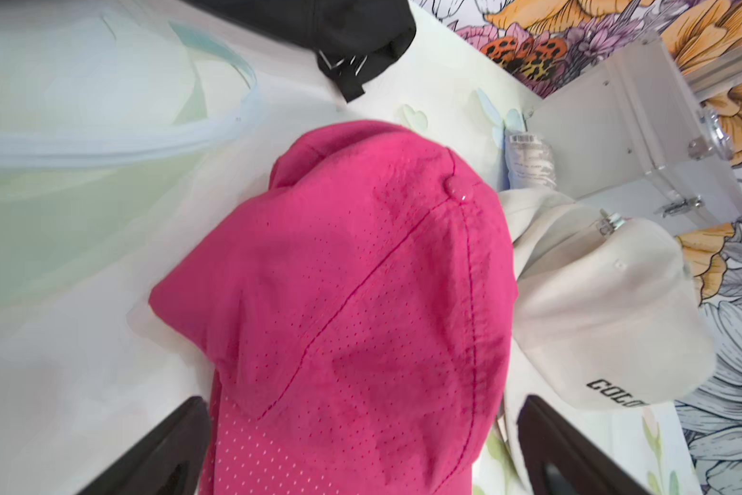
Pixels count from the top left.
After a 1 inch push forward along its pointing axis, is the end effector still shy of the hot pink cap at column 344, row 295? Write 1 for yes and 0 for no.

1

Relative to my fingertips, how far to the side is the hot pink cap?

Left: 0.4 inches

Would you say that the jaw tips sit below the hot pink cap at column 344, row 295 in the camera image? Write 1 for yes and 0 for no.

1

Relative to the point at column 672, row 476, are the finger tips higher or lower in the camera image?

Higher

